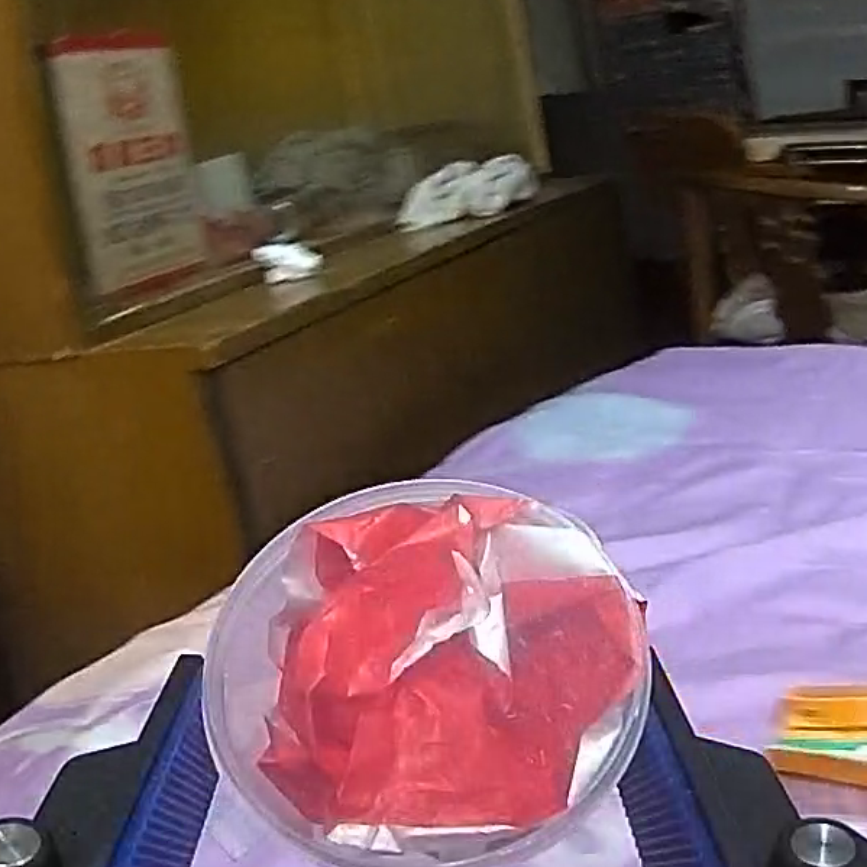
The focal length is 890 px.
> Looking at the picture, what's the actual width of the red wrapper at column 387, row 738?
4.6 cm
